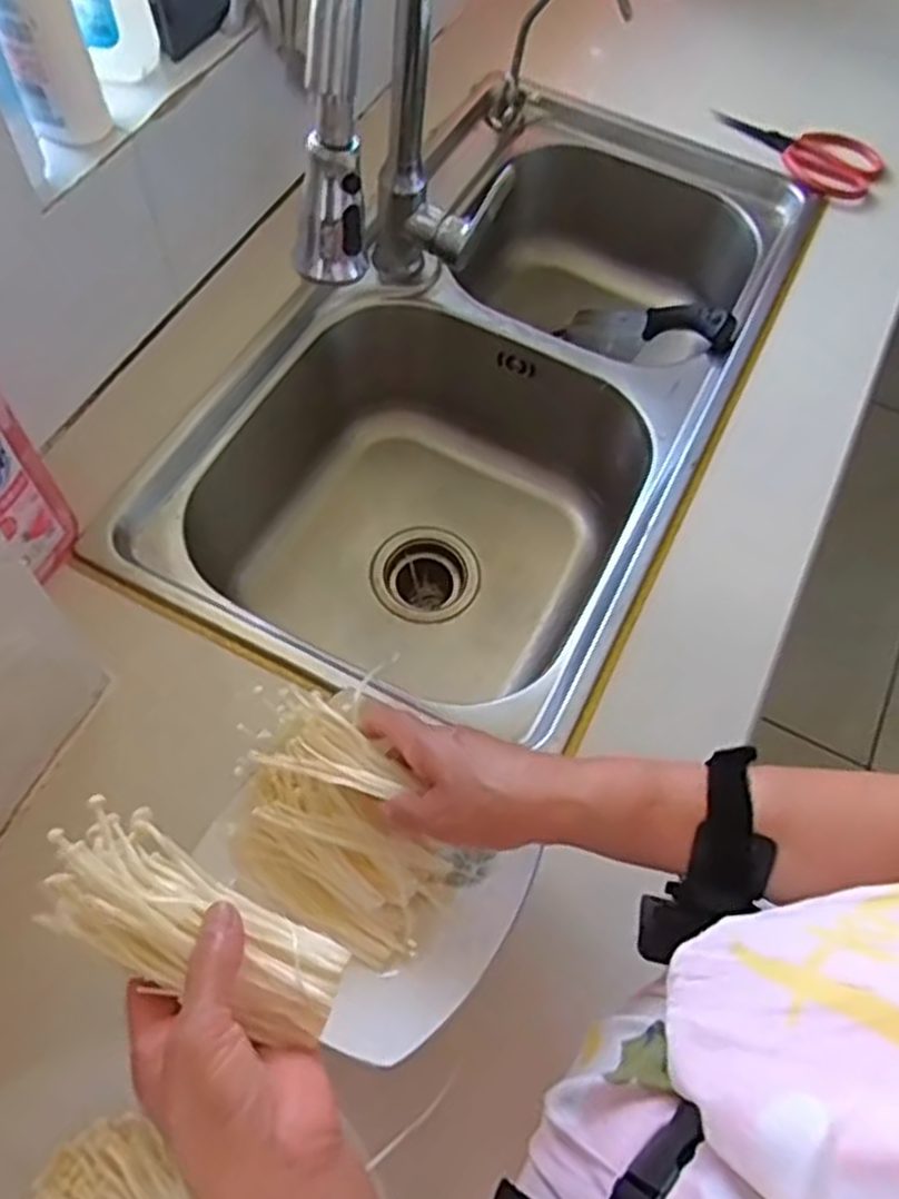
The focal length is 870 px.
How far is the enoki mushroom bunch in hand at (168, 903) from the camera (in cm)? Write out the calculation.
Opposite edges: (47, 837), (332, 1003)
True size ≈ 15.3 cm
Size in the image = √((332 − 47)² + (1003 − 837)²) = 330 px
Distance = focal length × true size ÷ size in the image = 870 × 15.3 ÷ 330 = 40.3 cm
